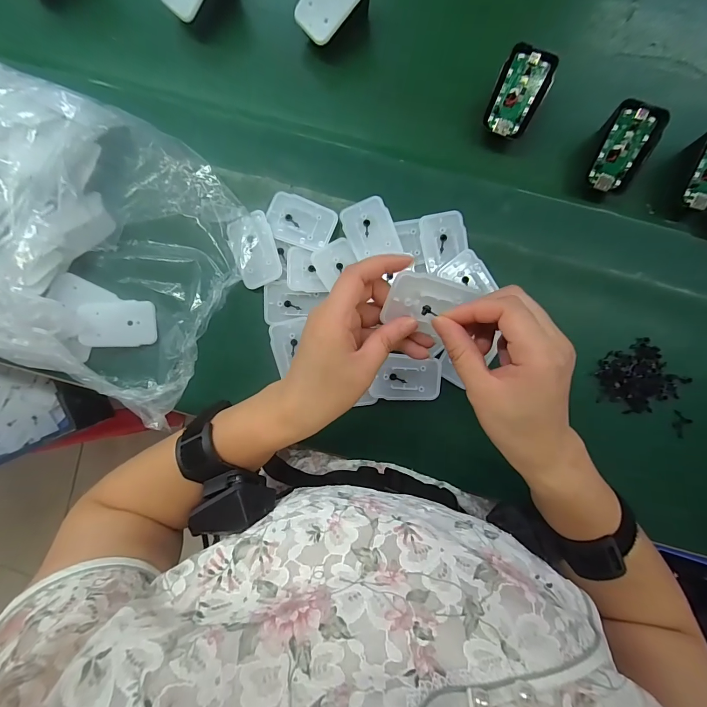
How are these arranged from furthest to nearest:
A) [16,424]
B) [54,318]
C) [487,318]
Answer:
[16,424], [54,318], [487,318]

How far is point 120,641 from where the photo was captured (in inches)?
5.85

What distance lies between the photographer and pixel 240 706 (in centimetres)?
14.2

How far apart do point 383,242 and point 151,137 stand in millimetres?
244

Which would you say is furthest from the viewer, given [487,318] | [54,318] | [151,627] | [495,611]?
[54,318]

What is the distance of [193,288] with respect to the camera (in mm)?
339

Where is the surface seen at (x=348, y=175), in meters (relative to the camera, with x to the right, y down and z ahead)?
(-0.005, -0.175, 0.345)

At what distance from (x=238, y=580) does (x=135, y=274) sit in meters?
0.302

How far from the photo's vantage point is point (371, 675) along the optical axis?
15.6 centimetres

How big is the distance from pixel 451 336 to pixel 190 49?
1.276 ft

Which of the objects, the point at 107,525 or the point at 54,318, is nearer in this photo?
the point at 107,525

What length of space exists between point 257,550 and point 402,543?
80mm

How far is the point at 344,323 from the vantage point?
8.82 inches

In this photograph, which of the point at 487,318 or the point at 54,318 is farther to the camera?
the point at 54,318

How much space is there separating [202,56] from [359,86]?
6.31 inches

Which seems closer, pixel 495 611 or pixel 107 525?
pixel 495 611

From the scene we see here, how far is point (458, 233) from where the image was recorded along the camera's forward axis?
33.6cm

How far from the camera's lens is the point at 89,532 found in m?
0.249

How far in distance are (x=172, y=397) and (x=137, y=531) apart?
11.4 cm

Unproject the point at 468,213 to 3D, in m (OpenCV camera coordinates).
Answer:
(0.110, -0.133, 0.336)

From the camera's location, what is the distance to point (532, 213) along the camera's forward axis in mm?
343

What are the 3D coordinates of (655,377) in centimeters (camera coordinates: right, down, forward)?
(28.8, 2.2, 33.6)

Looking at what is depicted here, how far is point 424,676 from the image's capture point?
15.6cm
